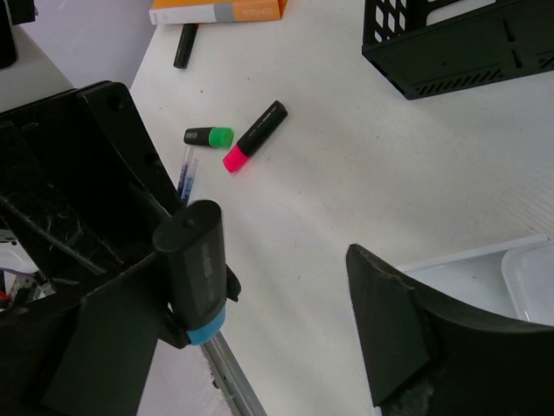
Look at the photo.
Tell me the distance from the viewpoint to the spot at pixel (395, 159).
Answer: 30.3 cm
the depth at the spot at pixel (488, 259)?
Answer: 24.1 cm
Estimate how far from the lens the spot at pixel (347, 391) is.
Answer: 30.0 cm
